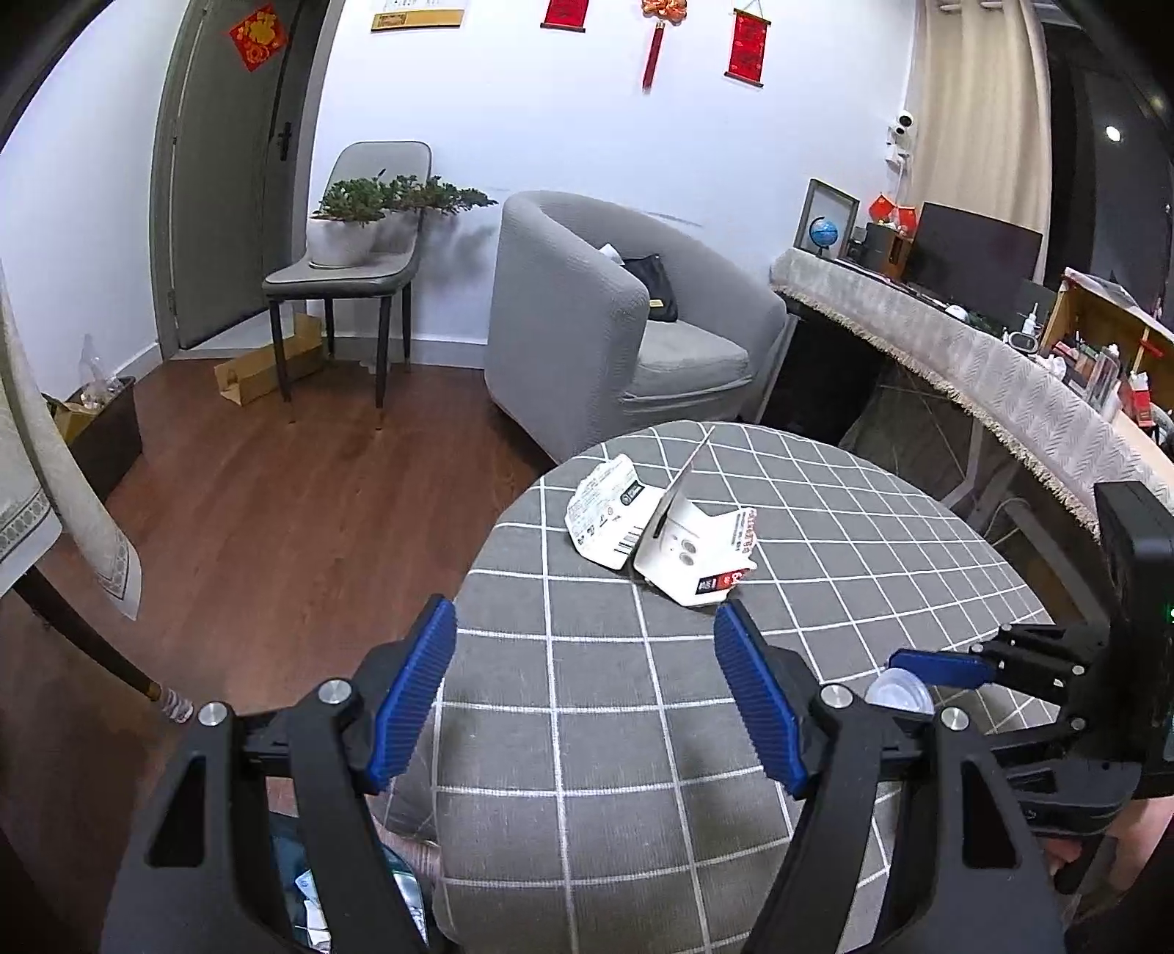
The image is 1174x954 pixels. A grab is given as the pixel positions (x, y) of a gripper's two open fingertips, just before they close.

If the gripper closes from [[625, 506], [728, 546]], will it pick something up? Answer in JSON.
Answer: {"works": false, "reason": "misses"}

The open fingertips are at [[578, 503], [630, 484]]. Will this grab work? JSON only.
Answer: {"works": false, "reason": "too_narrow"}

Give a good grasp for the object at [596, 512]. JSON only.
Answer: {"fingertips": [[571, 487], [627, 513]]}

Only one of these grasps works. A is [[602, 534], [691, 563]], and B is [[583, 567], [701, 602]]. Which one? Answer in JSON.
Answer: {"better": "A", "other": "slips"}

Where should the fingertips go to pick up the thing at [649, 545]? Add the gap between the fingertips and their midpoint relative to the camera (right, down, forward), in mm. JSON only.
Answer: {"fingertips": [[619, 500], [706, 562]], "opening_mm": 58, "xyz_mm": [40, 22, 229]}

